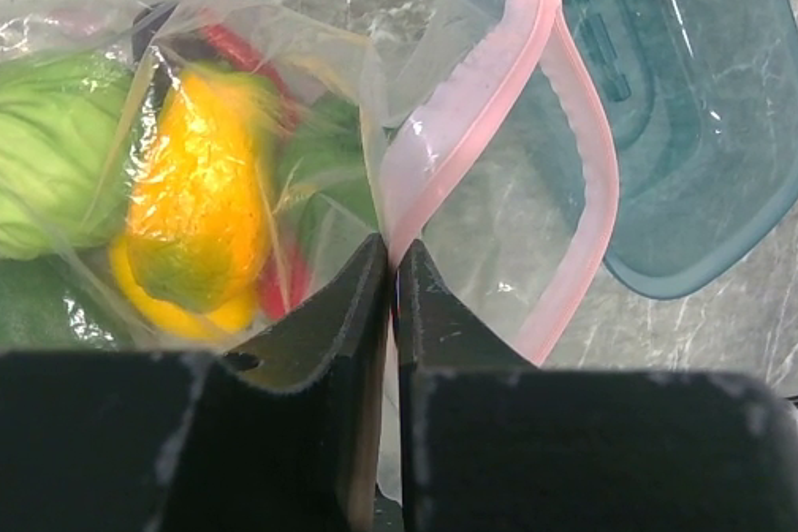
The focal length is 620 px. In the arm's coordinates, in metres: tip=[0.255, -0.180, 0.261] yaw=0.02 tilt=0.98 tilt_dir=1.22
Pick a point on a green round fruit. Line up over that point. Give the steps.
Green round fruit: pixel (8, 303)
Where the gripper would land: (265, 218)
Offset right in the image ≈ -0.098 m
Offset up in the image ≈ -0.039 m
Image right, in the arm's axes = (cos(yaw), sin(yaw)) = (cos(0.02), sin(0.02)) = (1.000, 0.020)
Image up, in the arm's axes = (-sin(yaw), cos(yaw)) = (-0.020, 1.000)
Move = offset right * image right + offset up * image up = -0.098 * (1.000, 0.020) + (-0.039) * (-0.020, 1.000) = (-0.097, -0.041) m
Goal = tip + move = (0.255, -0.180) + (-0.097, -0.041) = (0.158, -0.221) m
Distance to move = sqrt((-0.097)^2 + (-0.041)^2) = 0.105 m
Already lined up (within 0.02 m)? 0.105 >= 0.02, so no
